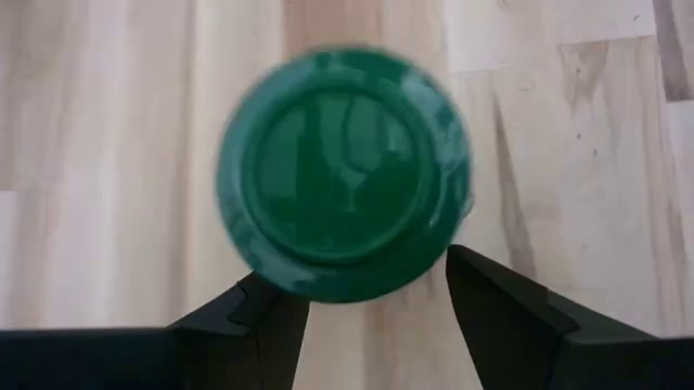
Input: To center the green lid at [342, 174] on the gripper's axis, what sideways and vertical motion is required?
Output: Left 1.2 centimeters and up 3.8 centimeters
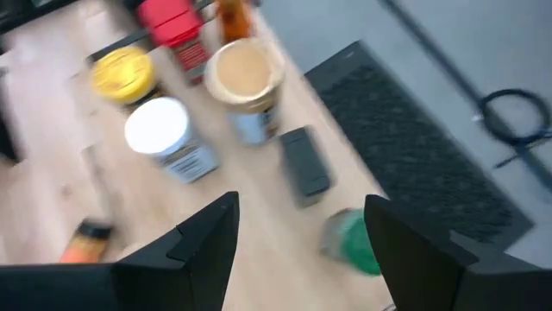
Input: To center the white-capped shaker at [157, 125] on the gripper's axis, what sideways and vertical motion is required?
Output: Left 10.5 centimeters and up 0.2 centimeters
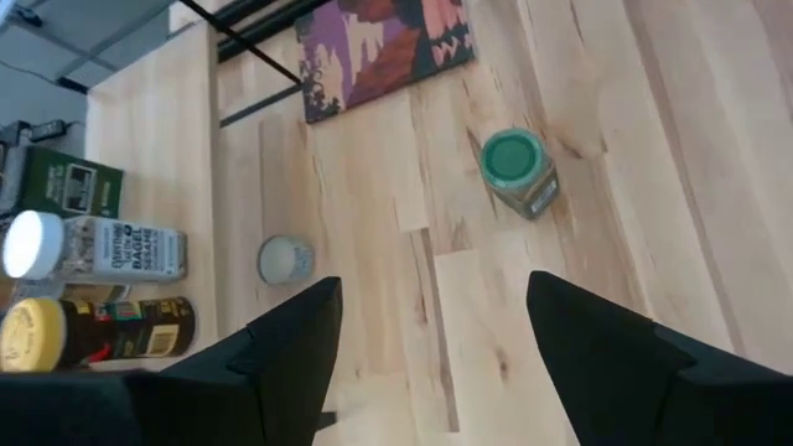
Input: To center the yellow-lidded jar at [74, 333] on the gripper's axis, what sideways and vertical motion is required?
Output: Left 21.2 centimeters and down 9.1 centimeters
